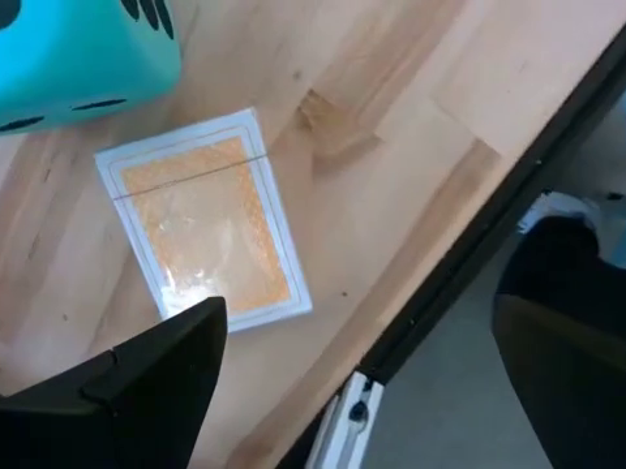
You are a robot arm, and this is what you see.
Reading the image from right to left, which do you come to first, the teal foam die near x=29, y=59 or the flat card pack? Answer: the flat card pack
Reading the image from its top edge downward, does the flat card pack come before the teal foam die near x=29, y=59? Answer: no
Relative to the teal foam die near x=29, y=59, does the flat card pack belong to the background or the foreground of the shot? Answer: the background
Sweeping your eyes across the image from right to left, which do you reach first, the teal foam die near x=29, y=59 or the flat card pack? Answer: the flat card pack
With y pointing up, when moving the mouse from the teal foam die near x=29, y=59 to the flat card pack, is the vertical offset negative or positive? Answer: negative
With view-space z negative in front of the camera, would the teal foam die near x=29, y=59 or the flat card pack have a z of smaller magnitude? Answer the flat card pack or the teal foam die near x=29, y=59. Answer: the teal foam die
